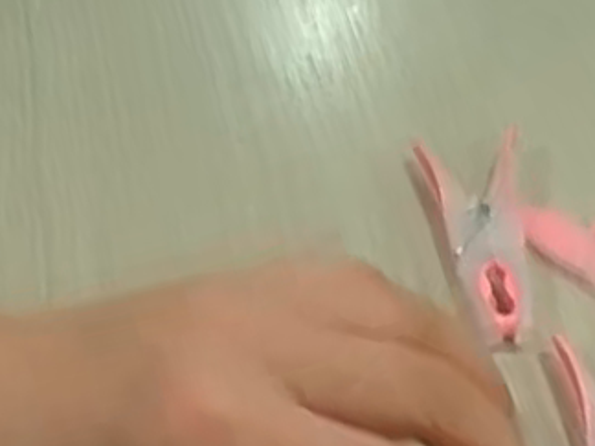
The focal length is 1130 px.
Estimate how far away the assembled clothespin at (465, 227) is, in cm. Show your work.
Edge pixels: (502, 138), (521, 343)
Actual size ≈ 6.3 cm
Size in pixels = √((521 - 502)² + (343 - 138)²) = 206 px
Depth = focal length · actual size / size in pixels = 1130 · 6.3 / 206 = 34.6 cm
